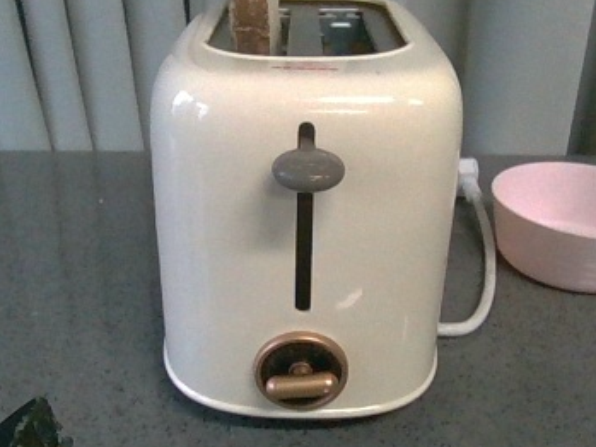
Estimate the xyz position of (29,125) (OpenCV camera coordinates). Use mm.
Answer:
(-247, -90, 623)

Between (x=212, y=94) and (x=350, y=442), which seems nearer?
(x=212, y=94)

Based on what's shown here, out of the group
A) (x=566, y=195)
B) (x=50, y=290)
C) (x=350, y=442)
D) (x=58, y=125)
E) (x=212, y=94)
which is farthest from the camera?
(x=58, y=125)

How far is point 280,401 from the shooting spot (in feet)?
0.91

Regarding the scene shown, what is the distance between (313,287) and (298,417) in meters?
0.07

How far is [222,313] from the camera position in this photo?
27.2 centimetres

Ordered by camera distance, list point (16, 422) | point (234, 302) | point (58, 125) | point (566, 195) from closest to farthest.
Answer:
1. point (16, 422)
2. point (234, 302)
3. point (566, 195)
4. point (58, 125)

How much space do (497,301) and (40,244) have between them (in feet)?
1.00

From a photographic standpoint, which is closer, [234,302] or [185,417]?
[234,302]

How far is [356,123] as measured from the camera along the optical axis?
24.1cm

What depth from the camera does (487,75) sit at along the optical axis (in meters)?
0.61

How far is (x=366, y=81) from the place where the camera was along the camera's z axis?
0.806 ft

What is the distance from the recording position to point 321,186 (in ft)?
0.73

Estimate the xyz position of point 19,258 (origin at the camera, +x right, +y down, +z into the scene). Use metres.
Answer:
(-0.186, 0.024, 0.448)

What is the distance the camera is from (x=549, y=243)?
1.338 ft

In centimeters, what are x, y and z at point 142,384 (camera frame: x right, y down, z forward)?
(-7.7, 8.0, 33.2)

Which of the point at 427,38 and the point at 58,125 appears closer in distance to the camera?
the point at 427,38

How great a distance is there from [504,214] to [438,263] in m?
0.17

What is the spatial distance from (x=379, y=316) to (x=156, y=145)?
0.365ft

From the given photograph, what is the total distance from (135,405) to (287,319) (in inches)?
3.97

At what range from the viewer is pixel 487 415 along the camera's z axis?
320 mm

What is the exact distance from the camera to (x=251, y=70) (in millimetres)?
249

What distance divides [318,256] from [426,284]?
0.05 metres
